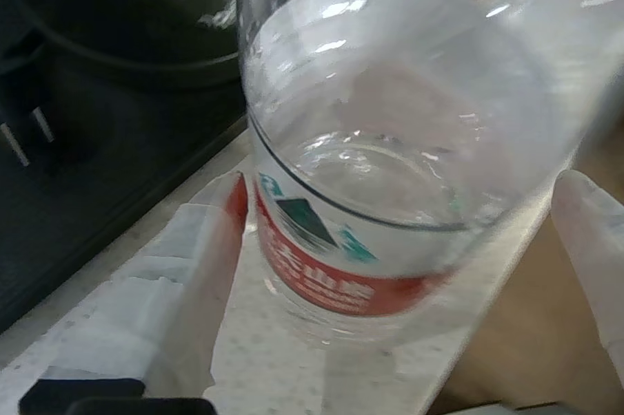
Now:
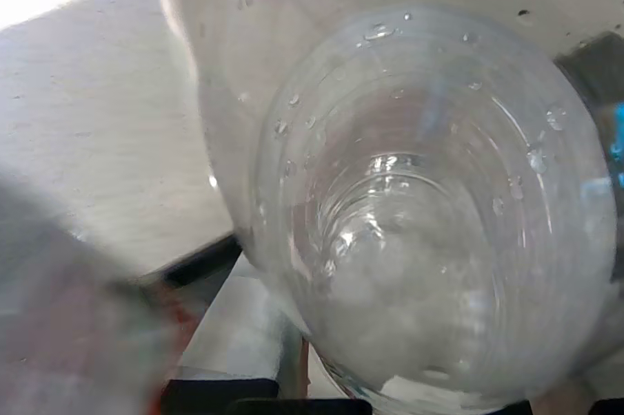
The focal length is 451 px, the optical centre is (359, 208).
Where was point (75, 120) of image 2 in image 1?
out of view
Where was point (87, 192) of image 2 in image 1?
out of view
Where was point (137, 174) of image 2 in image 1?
out of view
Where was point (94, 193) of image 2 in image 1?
out of view
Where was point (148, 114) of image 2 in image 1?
out of view
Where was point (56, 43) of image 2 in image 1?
out of view
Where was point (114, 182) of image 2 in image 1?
out of view
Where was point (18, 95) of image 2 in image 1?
out of view
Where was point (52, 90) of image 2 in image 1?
out of view
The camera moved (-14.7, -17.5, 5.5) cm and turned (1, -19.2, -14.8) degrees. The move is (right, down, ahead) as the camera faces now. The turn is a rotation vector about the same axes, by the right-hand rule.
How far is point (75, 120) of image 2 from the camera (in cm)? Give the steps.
Match in image 1: out of view, so can't triangulate
Estimated depth ≈ 28.3 cm
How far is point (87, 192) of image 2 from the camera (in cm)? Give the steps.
Match in image 1: out of view, so can't triangulate
Estimated depth ≈ 26.1 cm
